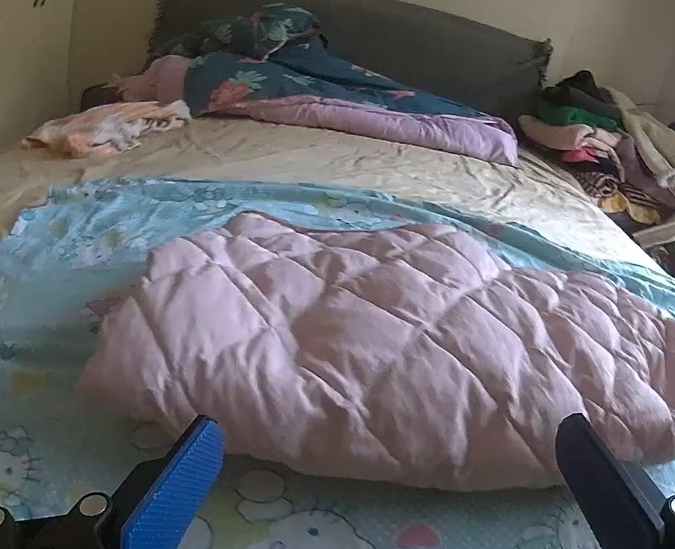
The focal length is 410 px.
1. Range to the surface at 592,114 in inches?
61.9
2. Tell me the distance from the viewpoint to the surface at 395,143. In inches, please.
52.2
3. distance the surface at 553,491 and the surface at 200,126
In inches, please.
50.8
4. Find the distance between the surface at 542,218 and the camera. In inches, please.
35.9
5. Measure how much further back the surface at 200,126 is relative to the surface at 553,491. In inches, please.
36.8
